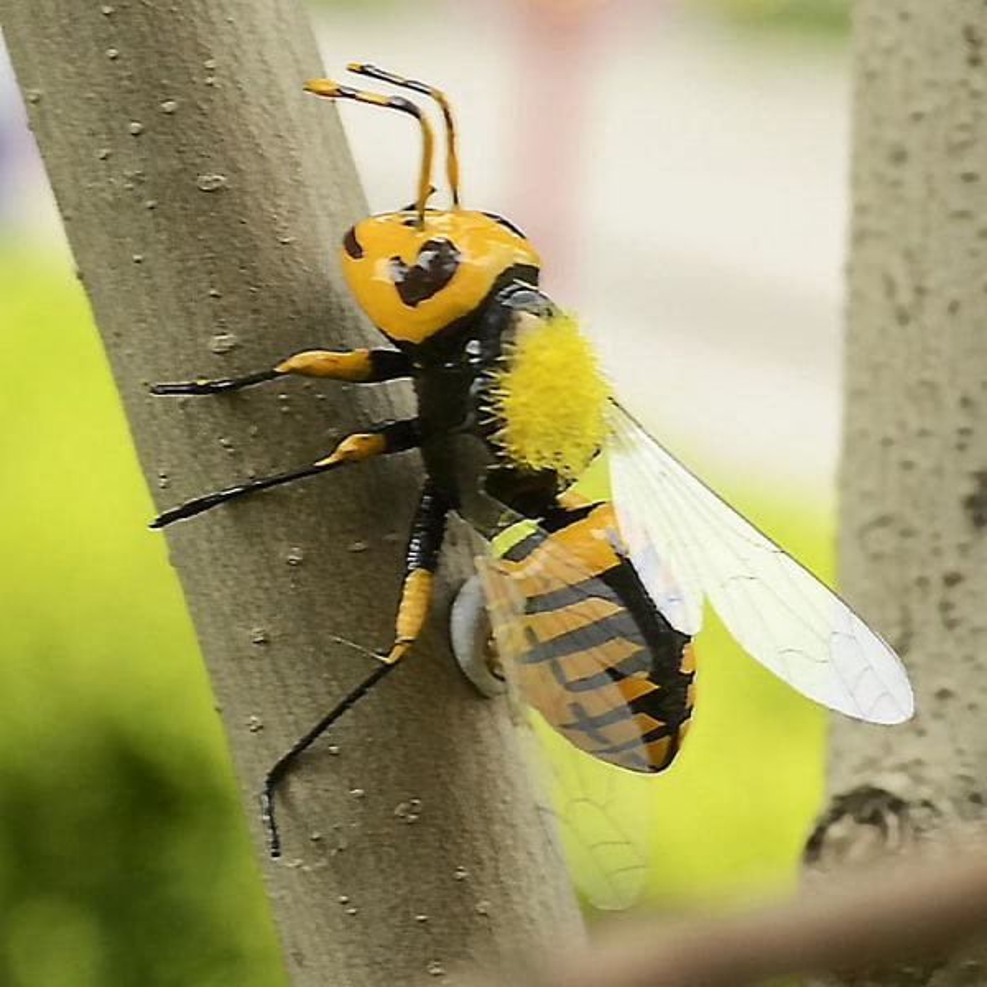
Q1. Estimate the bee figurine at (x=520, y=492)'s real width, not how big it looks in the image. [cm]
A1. 7.0 centimeters

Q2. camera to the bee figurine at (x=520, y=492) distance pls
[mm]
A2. 334 millimeters

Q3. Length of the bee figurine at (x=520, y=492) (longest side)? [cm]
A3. 11.5 centimeters

